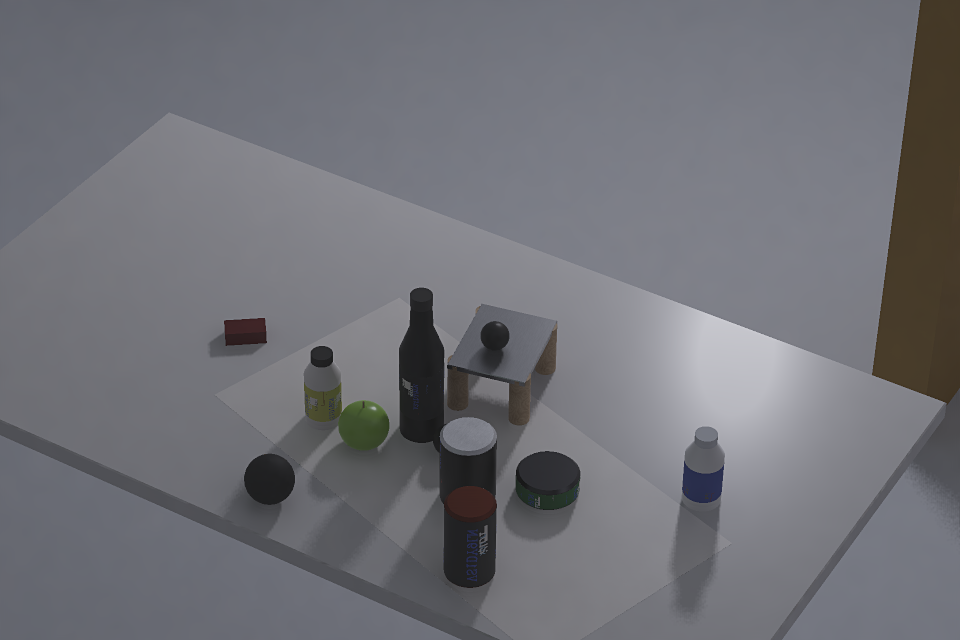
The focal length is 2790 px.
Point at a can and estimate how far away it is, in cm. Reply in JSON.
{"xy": [547, 480], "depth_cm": 364.7}
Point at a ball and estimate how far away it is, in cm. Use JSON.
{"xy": [269, 479], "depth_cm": 361.2}
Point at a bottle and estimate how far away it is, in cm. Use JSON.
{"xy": [322, 390], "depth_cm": 372.8}
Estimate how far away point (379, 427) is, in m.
3.707
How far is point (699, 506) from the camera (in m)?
3.650
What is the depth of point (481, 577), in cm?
352.7
